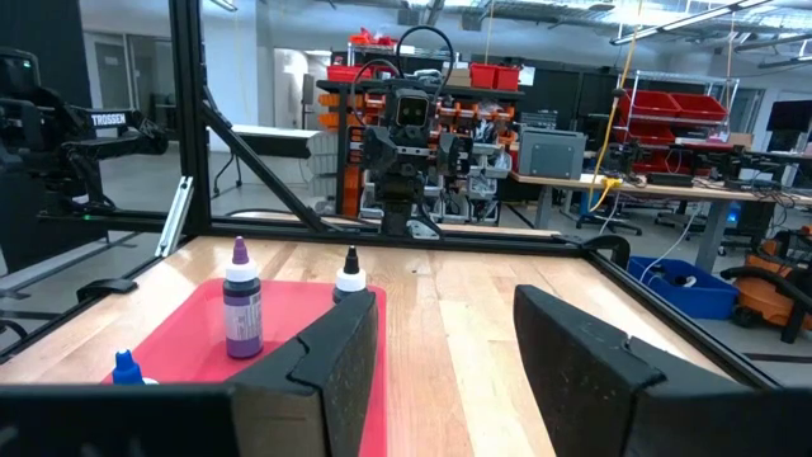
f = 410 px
Query: I want to know how far the small bottle at (241, 284) is from the camera. Tell me briefly.
Result: 15.0 in from the camera.
Query: Along whichever side is longest, how long is the small bottle at (241, 284)? Tell me briefly.
Result: About 4.6 in, I think.
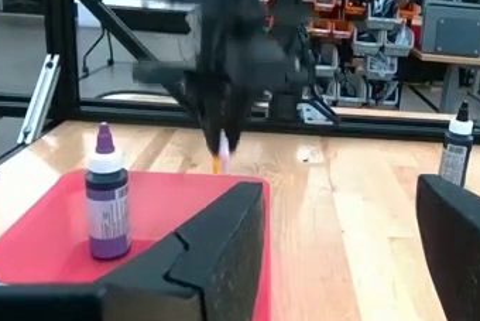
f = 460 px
Query: I want to know how far the small bottle at (106, 176) is from the camera. Tell me briefly.
Result: 15.0 in from the camera.
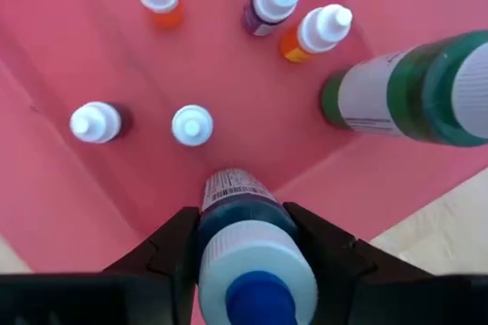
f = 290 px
Query: I want to know how far the white cap at (96, 118) is from the camera. Tell me briefly.
Result: 5.0 in from the camera.
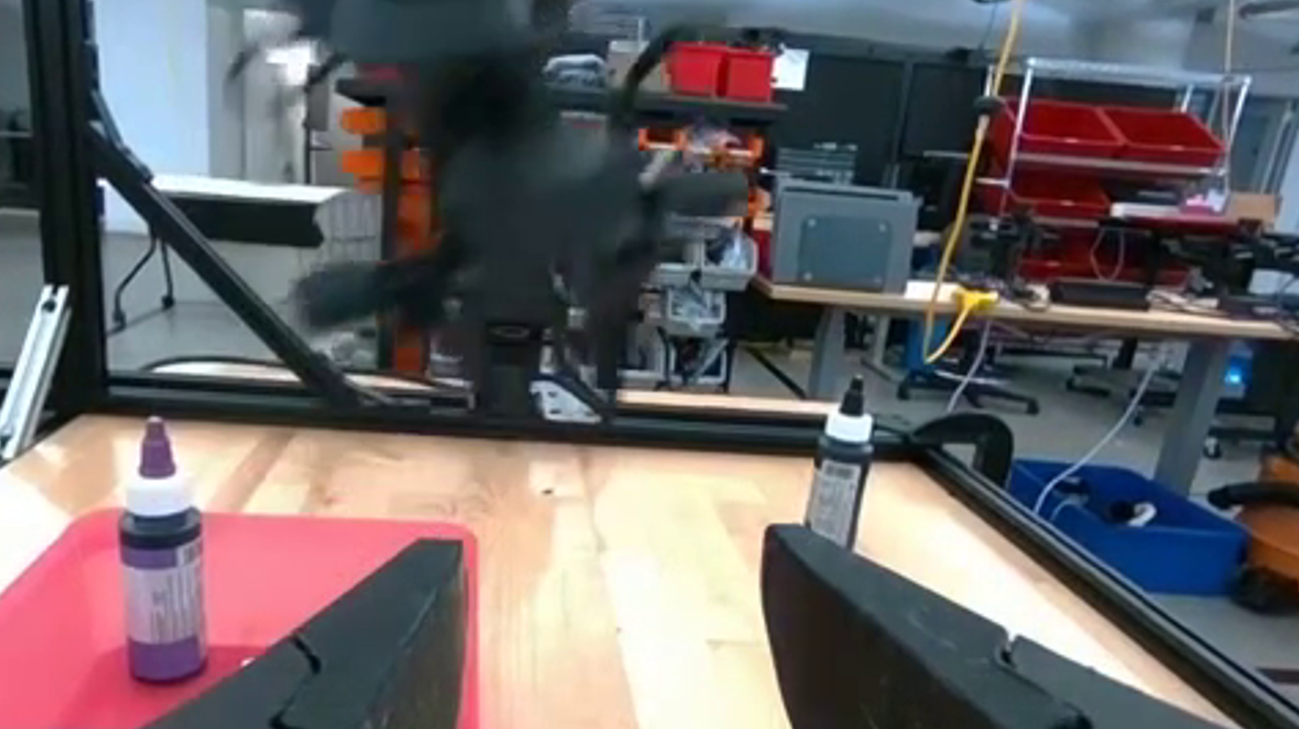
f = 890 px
Query: I want to know how far the small bottle at (160, 524) is from the camera. Tell me briefly.
Result: 14.9 in from the camera.
